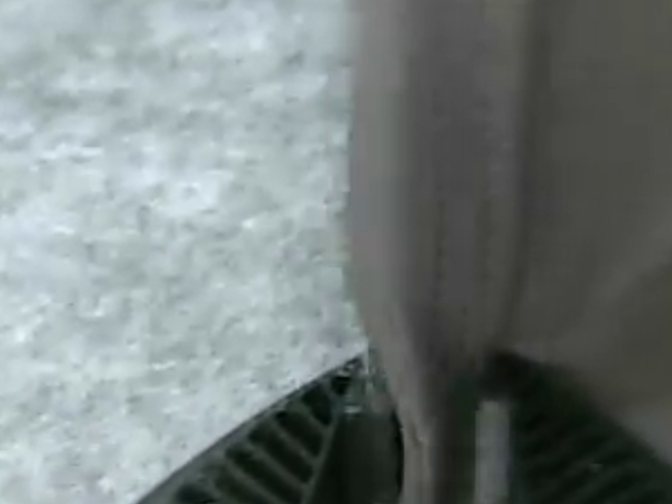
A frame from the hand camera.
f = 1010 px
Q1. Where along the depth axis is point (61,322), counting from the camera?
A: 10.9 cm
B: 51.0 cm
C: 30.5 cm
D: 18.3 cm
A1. A

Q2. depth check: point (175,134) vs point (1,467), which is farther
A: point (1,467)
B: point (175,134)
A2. A

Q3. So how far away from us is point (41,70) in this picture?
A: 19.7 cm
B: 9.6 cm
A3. B

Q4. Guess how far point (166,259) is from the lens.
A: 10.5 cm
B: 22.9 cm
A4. A

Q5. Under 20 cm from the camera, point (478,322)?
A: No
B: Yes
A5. B

